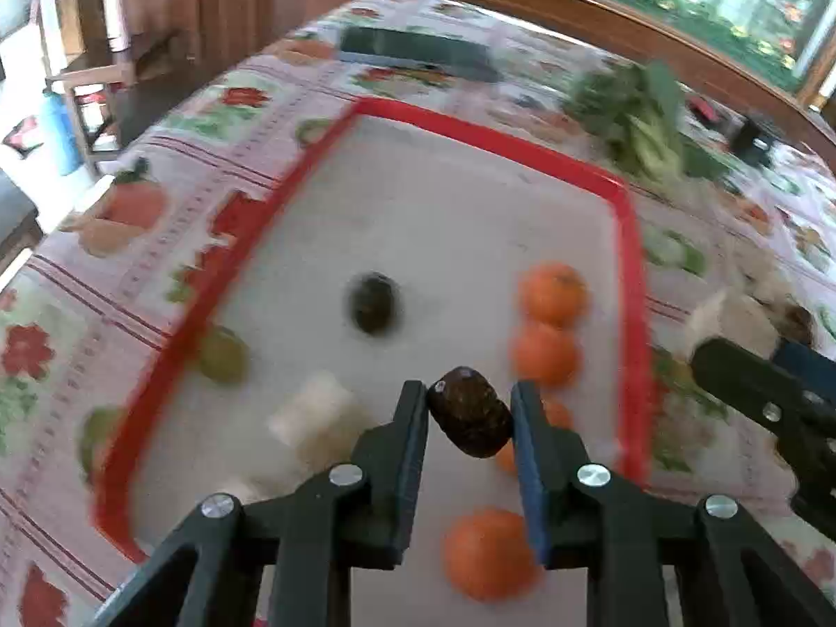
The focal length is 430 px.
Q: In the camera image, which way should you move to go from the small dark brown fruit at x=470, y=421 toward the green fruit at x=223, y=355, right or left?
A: Left.
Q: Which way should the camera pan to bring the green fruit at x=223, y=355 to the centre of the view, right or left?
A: Left.
